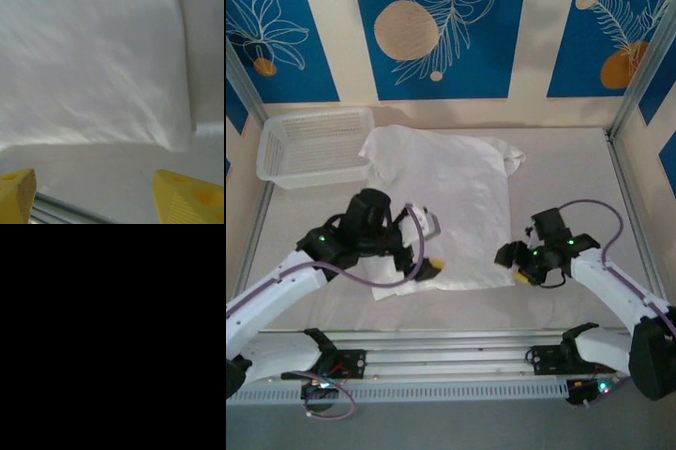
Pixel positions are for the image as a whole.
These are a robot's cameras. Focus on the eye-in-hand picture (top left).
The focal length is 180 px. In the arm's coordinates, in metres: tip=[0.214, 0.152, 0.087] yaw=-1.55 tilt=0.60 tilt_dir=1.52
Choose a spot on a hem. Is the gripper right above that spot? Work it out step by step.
Hem: pixel (84, 140)
Where the gripper would land: (145, 122)
Offset right in the picture ≈ -0.064 m
Offset up in the picture ≈ -0.042 m
Picture right, in the arm's axes = (cos(yaw), sin(yaw)) = (cos(-1.55), sin(-1.55)) = (0.021, -1.000)
Picture up, in the arm's axes = (-sin(yaw), cos(yaw)) = (1.000, 0.021)
Move = offset right × picture right + offset up × picture up = -0.064 × (0.021, -1.000) + (-0.042) × (1.000, 0.021) = (-0.043, 0.063) m
Goal = tip + move = (0.214, 0.152) + (-0.043, 0.063) = (0.171, 0.215) m
Distance to move = √((-0.043)² + 0.063²) = 0.076 m
Lined up (within 0.02 m)? 0.076 ≥ 0.02, so no
